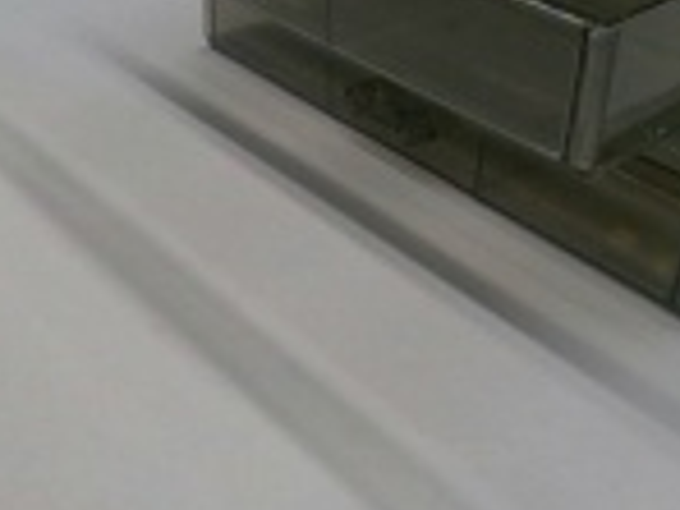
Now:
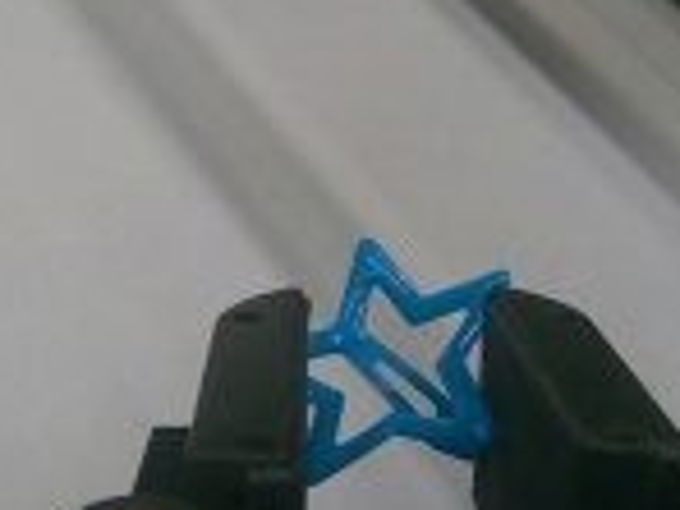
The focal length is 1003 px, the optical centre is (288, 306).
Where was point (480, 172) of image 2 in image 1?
[443, 369]
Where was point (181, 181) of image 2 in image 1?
[219, 389]
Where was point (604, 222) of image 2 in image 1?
[541, 395]
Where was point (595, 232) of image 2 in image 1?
[535, 401]
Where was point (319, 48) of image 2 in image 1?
[312, 298]
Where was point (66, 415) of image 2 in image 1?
out of view
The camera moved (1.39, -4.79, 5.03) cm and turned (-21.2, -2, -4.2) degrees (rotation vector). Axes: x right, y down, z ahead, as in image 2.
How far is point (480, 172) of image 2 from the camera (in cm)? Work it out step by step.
In image 1: (443, 369)
Lens distortion: small
Corrected for the turn = (443, 369) rotated by (21.2, 2, 4.2) degrees = (496, 1)
Disparity in y = 1 - 172 = -171 px
Pixels from centre = 1 - 306 = -305 px
Depth = (focal length * move down - pixels from centre * move ahead) / disparity = (1003 * (-4.79) - (-305) * 5.03) / (-171) = (-4804.37 - (-1534.15)) / (-171) = -3270.22 / (-171) = 19.1 cm
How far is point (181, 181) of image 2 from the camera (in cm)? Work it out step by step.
In image 1: (219, 389)
Lens distortion: small
Corrected for the turn = (219, 389) rotated by (21.2, 2, 4.2) degrees = (260, 6)
Disparity in y = 6 - 181 = -175 px
Pixels from centre = 6 - 306 = -300 px
Depth = (focal length * move down - pixels from centre * move ahead) / disparity = (1003 * (-4.79) - (-300) * 5.03) / (-175) = (-4804.37 - (-1509)) / (-175) = -3295.37 / (-175) = 18.8 cm
